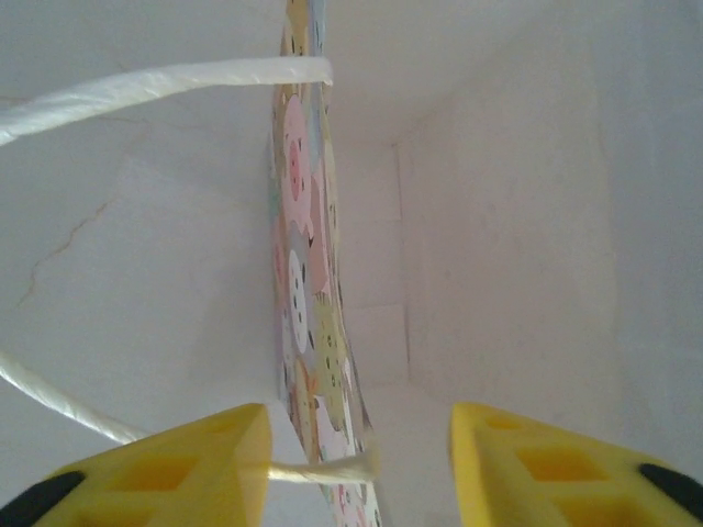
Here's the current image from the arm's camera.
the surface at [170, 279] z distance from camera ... 32.8 cm
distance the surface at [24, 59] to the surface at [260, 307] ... 24.7 cm
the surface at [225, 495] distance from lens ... 6.4 cm
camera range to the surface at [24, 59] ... 30.8 cm
